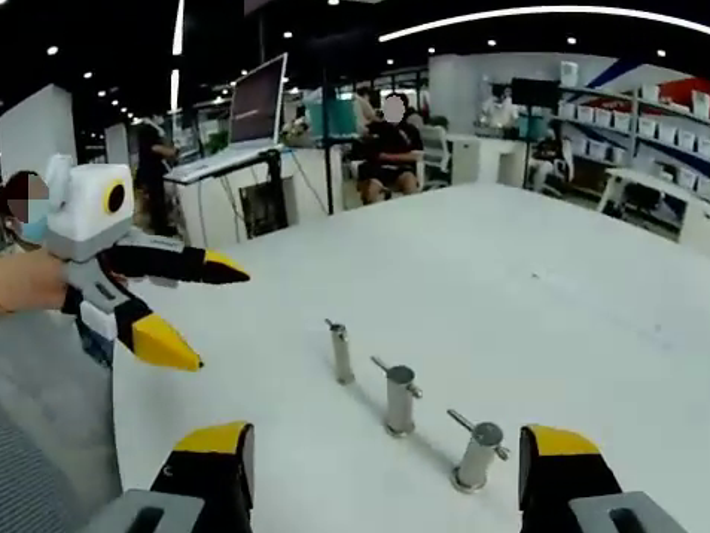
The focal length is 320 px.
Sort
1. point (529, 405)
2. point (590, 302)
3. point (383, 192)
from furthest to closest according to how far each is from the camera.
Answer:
point (383, 192)
point (590, 302)
point (529, 405)

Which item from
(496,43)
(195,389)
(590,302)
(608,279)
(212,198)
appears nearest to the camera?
(195,389)

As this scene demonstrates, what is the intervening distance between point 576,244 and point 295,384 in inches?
23.62

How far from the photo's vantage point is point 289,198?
7.351 ft

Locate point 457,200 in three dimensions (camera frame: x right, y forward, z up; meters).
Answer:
(0.283, 0.833, 0.188)

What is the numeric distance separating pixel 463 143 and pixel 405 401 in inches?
138.57

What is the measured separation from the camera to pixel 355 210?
779mm

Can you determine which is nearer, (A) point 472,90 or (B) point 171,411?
(B) point 171,411

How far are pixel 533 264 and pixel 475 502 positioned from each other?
0.418 m

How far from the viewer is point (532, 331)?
324mm

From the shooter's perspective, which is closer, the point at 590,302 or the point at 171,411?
the point at 171,411

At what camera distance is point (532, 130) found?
10.363ft

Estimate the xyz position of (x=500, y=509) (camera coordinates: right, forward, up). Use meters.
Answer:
(0.100, 0.152, -0.167)

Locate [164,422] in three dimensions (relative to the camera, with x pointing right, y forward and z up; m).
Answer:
(-0.188, 0.237, -0.146)

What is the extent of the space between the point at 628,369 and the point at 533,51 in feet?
19.617

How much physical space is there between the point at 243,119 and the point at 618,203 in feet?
12.324

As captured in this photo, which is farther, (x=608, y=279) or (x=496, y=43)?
(x=496, y=43)

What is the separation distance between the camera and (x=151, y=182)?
2975 millimetres

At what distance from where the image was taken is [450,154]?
3414 mm

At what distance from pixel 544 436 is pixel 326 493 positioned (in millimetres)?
171

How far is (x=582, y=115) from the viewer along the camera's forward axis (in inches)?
140.38

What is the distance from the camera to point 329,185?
1965 mm

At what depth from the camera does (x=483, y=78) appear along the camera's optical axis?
14.898ft
